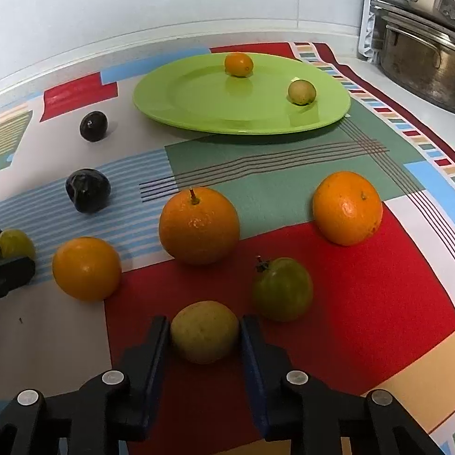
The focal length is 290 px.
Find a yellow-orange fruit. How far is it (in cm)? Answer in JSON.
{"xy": [86, 269], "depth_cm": 12.5}
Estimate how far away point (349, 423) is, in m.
0.061
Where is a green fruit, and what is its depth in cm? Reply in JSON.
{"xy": [281, 289], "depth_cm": 11.6}
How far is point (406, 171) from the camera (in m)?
0.191
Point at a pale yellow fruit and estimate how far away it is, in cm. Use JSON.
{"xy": [204, 336], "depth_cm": 10.5}
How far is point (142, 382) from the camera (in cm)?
8.0
